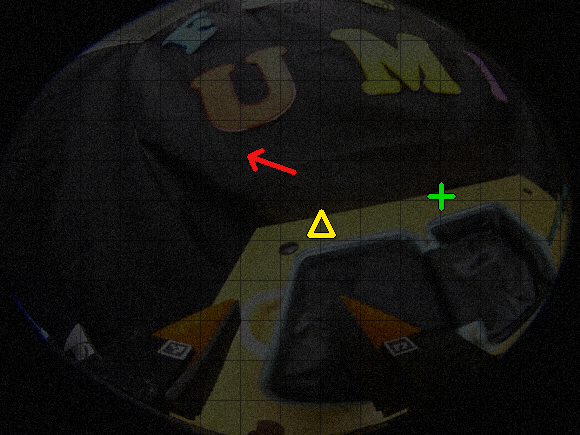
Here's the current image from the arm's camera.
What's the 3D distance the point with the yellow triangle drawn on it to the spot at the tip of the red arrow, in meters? 0.286
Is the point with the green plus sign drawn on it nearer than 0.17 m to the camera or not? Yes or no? no
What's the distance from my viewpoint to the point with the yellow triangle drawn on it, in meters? 0.513
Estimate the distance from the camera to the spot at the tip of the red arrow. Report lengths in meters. 0.488
